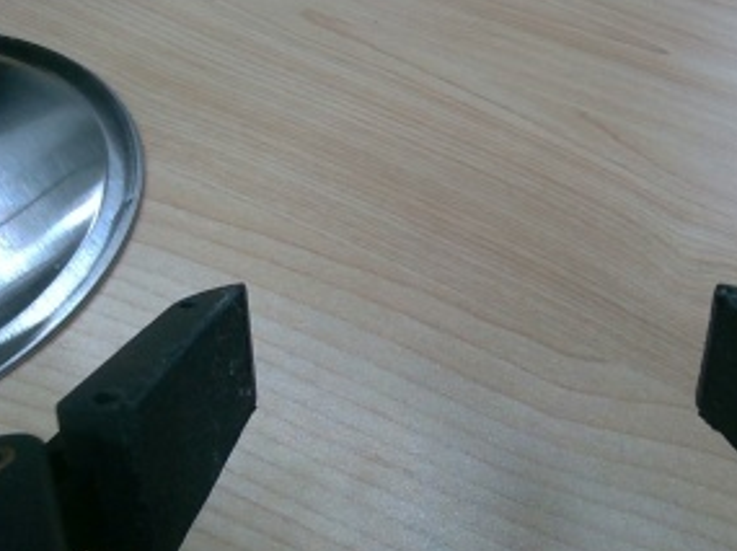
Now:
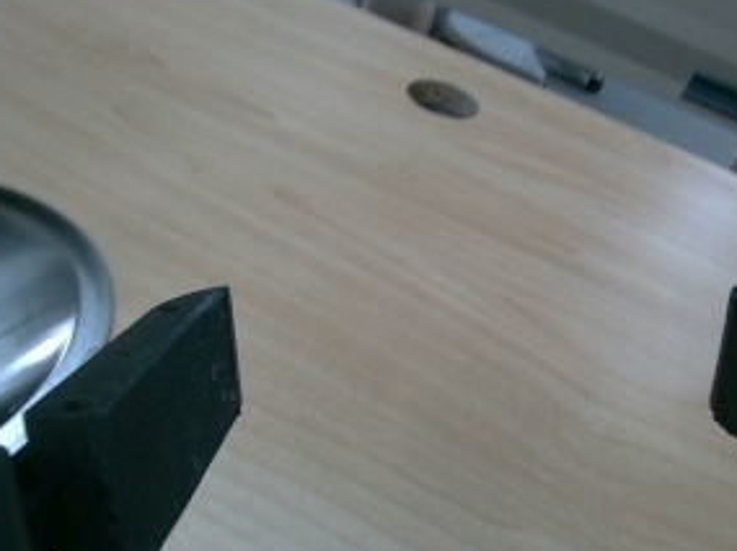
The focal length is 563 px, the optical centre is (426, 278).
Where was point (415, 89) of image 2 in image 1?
out of view
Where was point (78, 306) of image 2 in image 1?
[107, 162]
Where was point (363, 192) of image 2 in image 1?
[404, 5]
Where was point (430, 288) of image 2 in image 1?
[489, 108]
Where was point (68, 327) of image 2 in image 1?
[101, 181]
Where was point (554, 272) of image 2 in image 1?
[637, 78]
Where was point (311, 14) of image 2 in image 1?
out of view
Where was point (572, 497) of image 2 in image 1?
[662, 327]
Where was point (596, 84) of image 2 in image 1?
out of view
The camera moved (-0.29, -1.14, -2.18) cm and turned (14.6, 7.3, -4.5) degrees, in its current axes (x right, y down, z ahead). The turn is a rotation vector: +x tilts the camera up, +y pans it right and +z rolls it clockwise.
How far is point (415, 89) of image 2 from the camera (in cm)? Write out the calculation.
Match in image 1: out of view, so can't triangulate
Depth ≈ 36.4 cm
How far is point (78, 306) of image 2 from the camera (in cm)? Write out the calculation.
Match in image 1: (107, 162)
Lens distortion: small
Corrected for the turn = (107, 162) rotated by (-14.6, -7.3, 4.5) degrees = (20, 275)
Disparity in x = 20 − 78 = -58 px
Pixels from centre = 20 − 426 = -406 px
Depth = (focal length × move right − pixels from centre × move ahead) ÷ disparity = (563 × (-0.29) − (-406) × (-2.18)) ÷ (-58) = (-163.27 − 885.08) ÷ (-58) = -1048.35 ÷ (-58) = 18.1 cm
